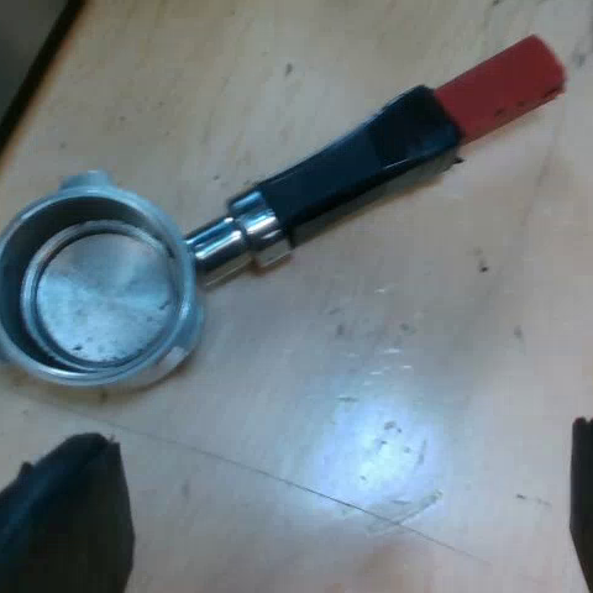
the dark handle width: 23 millimetres
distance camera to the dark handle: 251 millimetres
